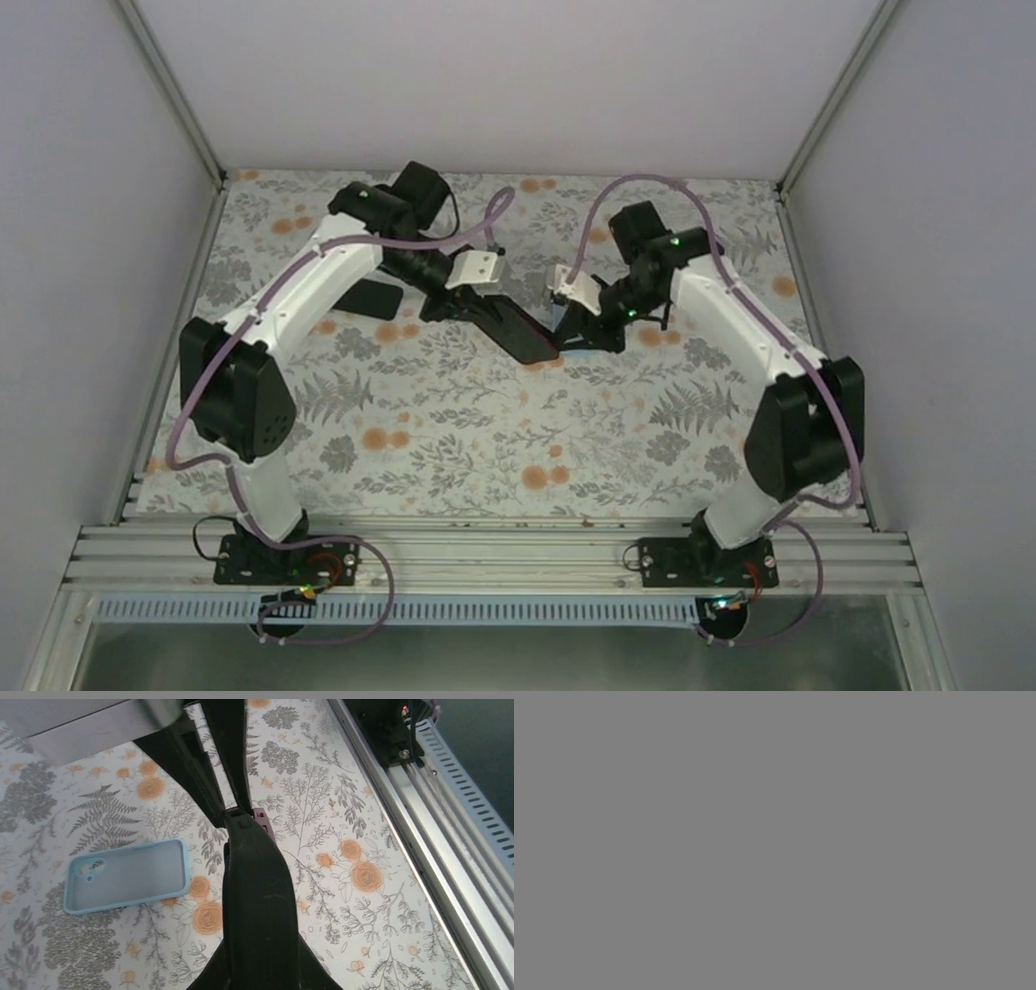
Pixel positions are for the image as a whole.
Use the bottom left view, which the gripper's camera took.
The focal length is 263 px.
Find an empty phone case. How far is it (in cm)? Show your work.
Position in the image: (130, 884)
Edges: (64, 887), (189, 865)
Size in the image = √((189 - 64)² + (887 - 865)²) = 127 px
Actual size ≈ 15.7 cm
Depth = focal length · actual size / size in the image = 263 · 15.7 / 127 = 32.5 cm
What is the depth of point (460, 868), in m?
0.334
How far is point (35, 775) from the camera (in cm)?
40.7
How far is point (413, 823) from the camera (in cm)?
36.2
